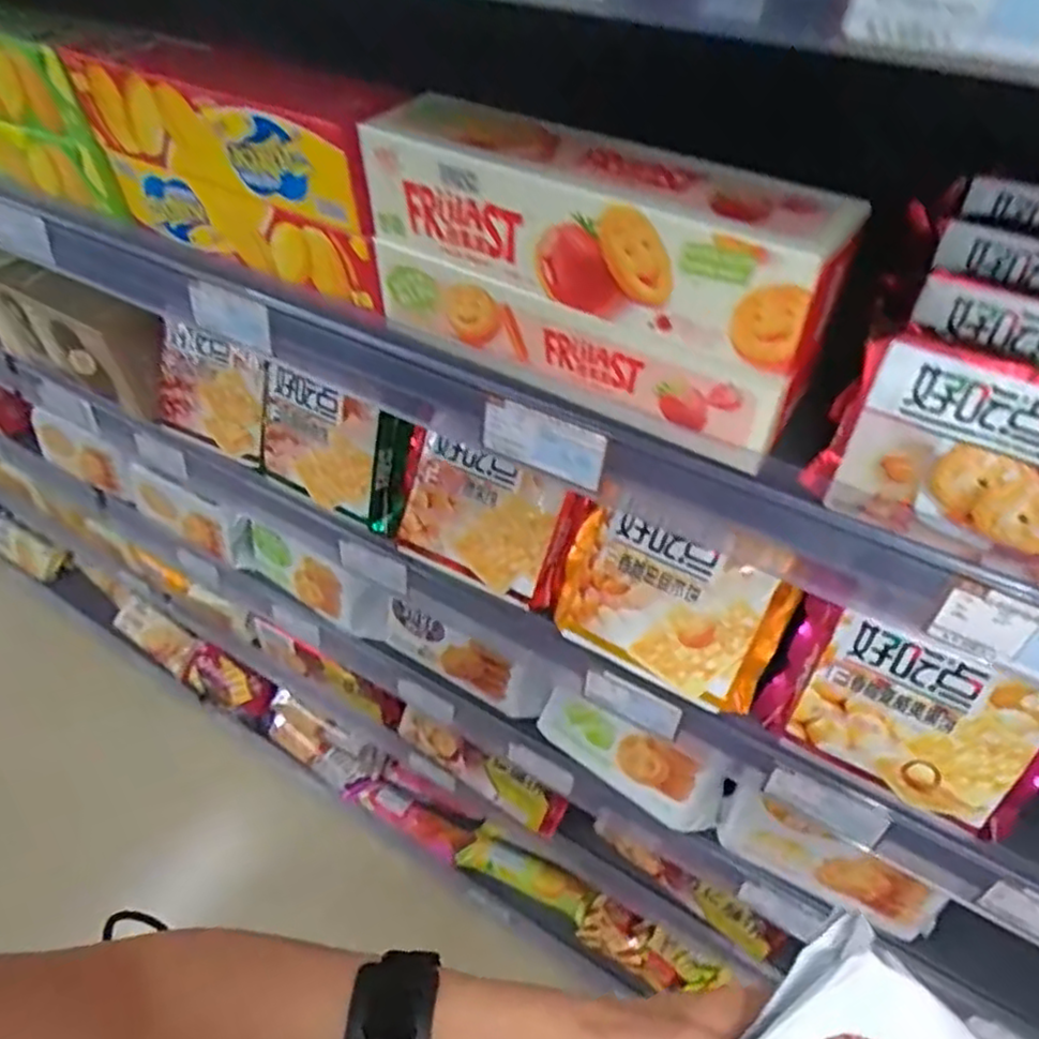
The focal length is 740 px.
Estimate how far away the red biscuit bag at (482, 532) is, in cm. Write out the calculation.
Edge pixels: (412, 439), (590, 512)
Real size: about 14.7 cm
Apparent size = sqrt((590 - 412)^2 + (512 - 439)^2) = 192 px
Depth = focal length * real size / apparent size = 740 * 14.7 / 192 = 56.7 cm
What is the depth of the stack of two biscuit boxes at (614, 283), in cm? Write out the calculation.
Edge pixels: (359, 138), (833, 309)
Real size: about 24.3 cm
Apparent size = sqrt((833 - 359)^2 + (309 - 138)^2) = 504 px
Depth = focal length * real size / apparent size = 740 * 24.3 / 504 = 35.7 cm
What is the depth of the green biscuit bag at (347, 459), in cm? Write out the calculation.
Edge pixels: (269, 364), (391, 534)
Real size: about 17.2 cm
Apparent size = sqrt((391 - 269)^2 + (534 - 364)^2) = 209 px
Depth = focal length * real size / apparent size = 740 * 17.2 / 209 = 60.9 cm
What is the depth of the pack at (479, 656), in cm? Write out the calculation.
Edge pixels: (388, 605), (547, 700)
Real size: about 18.3 cm
Apparent size = sqrt((547 - 388)^2 + (700 - 605)^2) = 185 px
Depth = focal length * real size / apparent size = 740 * 18.3 / 185 = 73.2 cm
